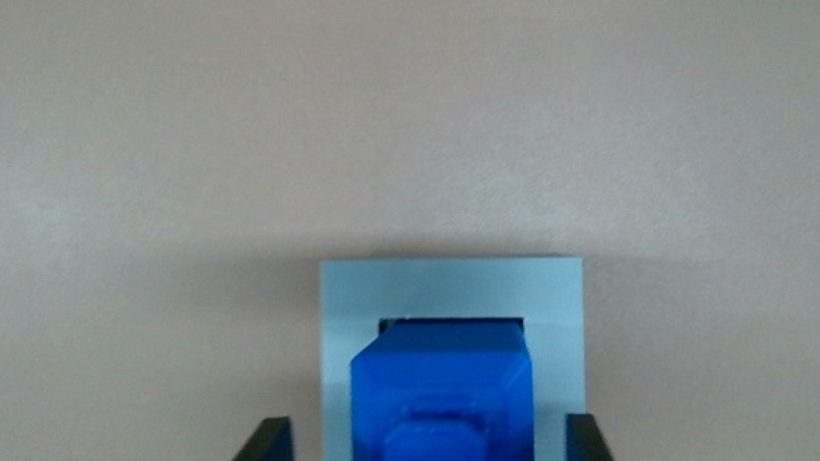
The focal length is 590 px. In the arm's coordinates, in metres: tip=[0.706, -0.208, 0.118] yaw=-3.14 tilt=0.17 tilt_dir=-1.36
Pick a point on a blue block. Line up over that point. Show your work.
Blue block: pixel (441, 387)
Where the gripper would land: (434, 421)
Gap right in the image ≈ 0.004 m
Gap up in the image ≈ 0.012 m
Image right, in the arm's axes = (cos(yaw), sin(yaw)) = (cos(-3.14), sin(-3.14)) = (-1.000, -0.002)
Image up, in the arm's axes = (-sin(yaw), cos(yaw)) = (0.002, -1.000)
Move = gap right · image right + gap up · image up = 0.004 · (-1.000, -0.002) + 0.012 · (0.002, -1.000) = (-0.004, -0.012) m
New position = tip + move = (0.706, -0.208) + (-0.004, -0.012) = (0.702, -0.220) m
Length of the move = √((-0.004)² + (-0.012)²) = 0.013 m
Already lined up (within 0.02 m)? 0.013 < 0.02, so yes
